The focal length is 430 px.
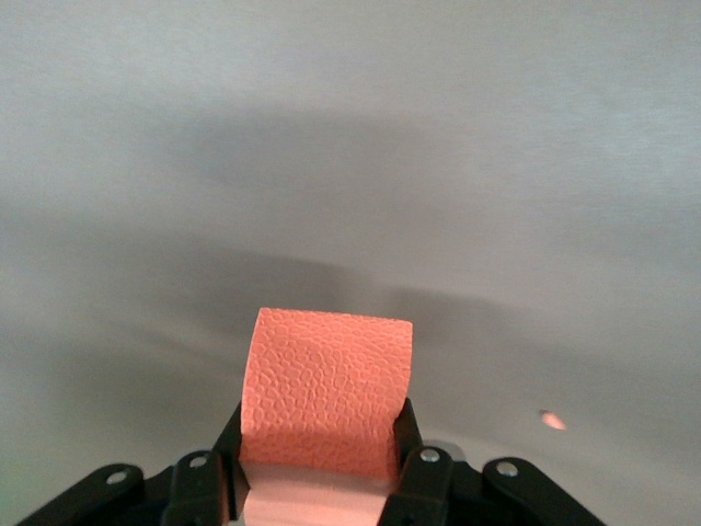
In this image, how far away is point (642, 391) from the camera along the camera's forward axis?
8.95 inches

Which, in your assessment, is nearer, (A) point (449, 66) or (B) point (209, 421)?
(A) point (449, 66)

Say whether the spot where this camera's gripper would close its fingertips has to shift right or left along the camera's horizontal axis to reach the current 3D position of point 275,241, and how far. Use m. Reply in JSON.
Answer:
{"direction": "left", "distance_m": 0.035}

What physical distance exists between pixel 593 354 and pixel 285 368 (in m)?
0.176

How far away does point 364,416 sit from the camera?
0.436ft

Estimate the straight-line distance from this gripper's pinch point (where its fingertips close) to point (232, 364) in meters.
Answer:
0.135

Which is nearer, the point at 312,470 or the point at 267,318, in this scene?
the point at 312,470

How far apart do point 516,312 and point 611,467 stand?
4.37 inches

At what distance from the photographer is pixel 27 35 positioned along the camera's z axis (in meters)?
0.243

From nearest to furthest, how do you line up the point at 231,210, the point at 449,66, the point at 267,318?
the point at 267,318
the point at 449,66
the point at 231,210

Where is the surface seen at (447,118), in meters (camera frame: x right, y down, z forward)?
(0.047, -0.072, 0.210)

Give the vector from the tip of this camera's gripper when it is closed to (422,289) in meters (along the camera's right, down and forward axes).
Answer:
(0.050, -0.046, 0.075)

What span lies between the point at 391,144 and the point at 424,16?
60 mm

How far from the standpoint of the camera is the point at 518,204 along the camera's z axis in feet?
0.702

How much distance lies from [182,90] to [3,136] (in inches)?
5.21

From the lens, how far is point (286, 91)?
221 mm

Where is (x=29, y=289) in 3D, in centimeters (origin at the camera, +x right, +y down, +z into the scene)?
(-23.2, 1.8, 30.0)

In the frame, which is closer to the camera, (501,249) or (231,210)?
(501,249)

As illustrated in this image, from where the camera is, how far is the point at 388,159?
0.728ft

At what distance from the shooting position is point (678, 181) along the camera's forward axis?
0.195 metres

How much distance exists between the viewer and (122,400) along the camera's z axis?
12.34 inches

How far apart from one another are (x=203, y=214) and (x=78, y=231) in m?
0.095

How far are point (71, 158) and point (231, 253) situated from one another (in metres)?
0.117

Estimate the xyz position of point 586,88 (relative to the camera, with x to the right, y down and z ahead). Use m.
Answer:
(0.107, -0.081, 0.193)

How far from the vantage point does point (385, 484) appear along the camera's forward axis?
0.396 feet

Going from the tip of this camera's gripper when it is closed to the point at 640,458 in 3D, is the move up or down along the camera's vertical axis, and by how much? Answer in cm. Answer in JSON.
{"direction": "down", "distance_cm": 5.1}

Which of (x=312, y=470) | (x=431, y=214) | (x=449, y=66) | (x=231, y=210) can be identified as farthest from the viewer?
(x=231, y=210)
